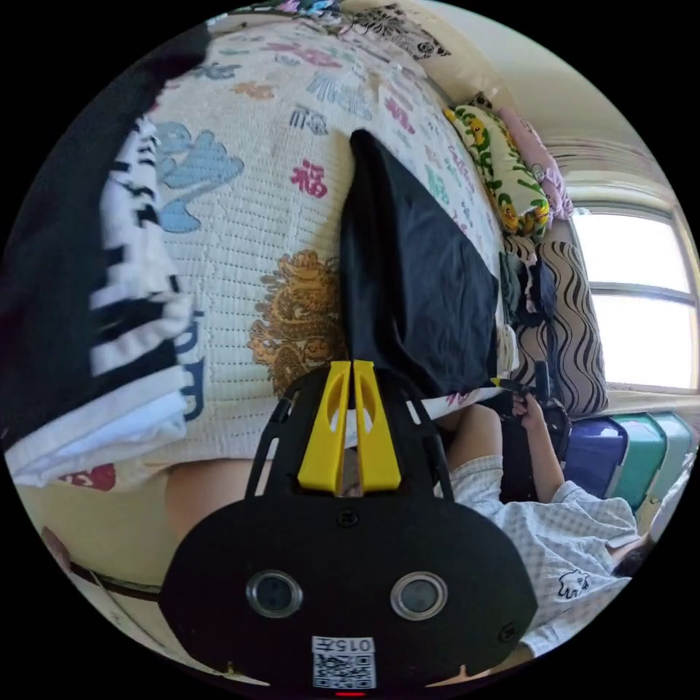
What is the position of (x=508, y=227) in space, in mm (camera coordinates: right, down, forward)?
(1291, -1085, 1201)

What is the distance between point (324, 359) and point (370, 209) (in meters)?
0.25

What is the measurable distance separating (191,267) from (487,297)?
83.4cm

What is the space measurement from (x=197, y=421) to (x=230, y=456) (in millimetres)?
52

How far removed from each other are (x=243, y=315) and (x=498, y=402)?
160.3 cm

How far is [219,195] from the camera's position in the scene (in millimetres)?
162

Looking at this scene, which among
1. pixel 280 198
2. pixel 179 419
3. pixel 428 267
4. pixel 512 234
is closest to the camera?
pixel 179 419

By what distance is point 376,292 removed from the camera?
11.93 inches

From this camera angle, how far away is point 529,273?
945 millimetres

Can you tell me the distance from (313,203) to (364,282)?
14.1cm

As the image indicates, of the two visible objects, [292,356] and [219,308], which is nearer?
[219,308]

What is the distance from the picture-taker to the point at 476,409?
2.782 ft

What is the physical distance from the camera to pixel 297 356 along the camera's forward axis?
0.797ft

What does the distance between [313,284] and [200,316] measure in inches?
5.71

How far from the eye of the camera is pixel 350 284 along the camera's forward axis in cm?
27.4

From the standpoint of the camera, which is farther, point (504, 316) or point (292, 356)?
point (504, 316)

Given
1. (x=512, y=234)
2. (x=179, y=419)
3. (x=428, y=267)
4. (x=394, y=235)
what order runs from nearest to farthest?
(x=179, y=419) → (x=394, y=235) → (x=428, y=267) → (x=512, y=234)

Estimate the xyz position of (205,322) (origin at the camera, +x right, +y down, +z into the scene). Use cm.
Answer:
(-14.8, -3.6, 17.3)

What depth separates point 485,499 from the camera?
516 mm

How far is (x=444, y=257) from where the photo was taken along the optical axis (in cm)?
43.8

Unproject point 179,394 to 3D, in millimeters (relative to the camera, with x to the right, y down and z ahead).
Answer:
(-163, 33, 151)

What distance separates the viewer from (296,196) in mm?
222
